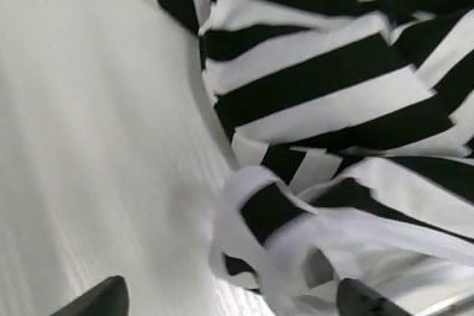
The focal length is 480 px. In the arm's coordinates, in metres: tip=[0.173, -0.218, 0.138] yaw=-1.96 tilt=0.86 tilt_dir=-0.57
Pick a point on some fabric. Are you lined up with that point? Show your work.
Fabric: at (422, 90)
Where the gripper would land if it went straight down: (191, 259)
Error right in the image ≈ 0.107 m
Error up in the image ≈ 0.088 m
Image right, in the arm's axes = (cos(yaw), sin(yaw)) = (cos(-1.96), sin(-1.96)) = (-0.379, -0.925)
Image up, in the arm's axes = (-sin(yaw), cos(yaw)) = (0.925, -0.379)
Move = error right × image right + error up × image up = 0.107 × (-0.379, -0.925) + 0.088 × (0.925, -0.379) = (0.041, -0.132) m
Target = tip + move = (0.173, -0.218) + (0.041, -0.132) = (0.214, -0.350) m
Length of the move = √(0.041² + (-0.132)²) = 0.138 m
Lined up (within 0.02 m)? 0.138 ≥ 0.02, so no
